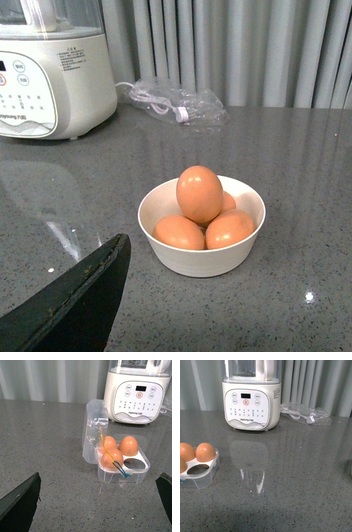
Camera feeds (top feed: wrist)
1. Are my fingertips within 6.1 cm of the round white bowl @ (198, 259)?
Nope
